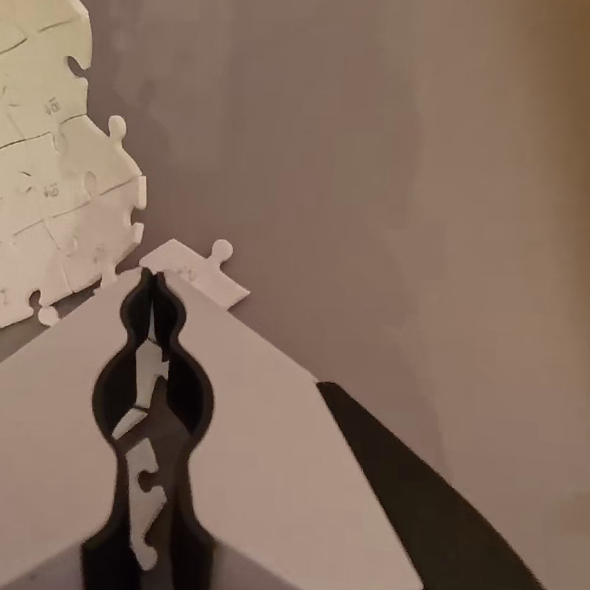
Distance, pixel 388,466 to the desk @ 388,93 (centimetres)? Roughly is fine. About 11 centimetres.
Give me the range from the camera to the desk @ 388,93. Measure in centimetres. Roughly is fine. 16 centimetres or so.
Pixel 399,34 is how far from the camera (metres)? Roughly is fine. Pixel 399,34 sits about 0.17 metres away.
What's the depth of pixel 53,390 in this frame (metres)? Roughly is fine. Depth: 0.08 metres.
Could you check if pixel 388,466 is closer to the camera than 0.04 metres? No.
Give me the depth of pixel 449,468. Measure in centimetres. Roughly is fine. It's 14 centimetres away.
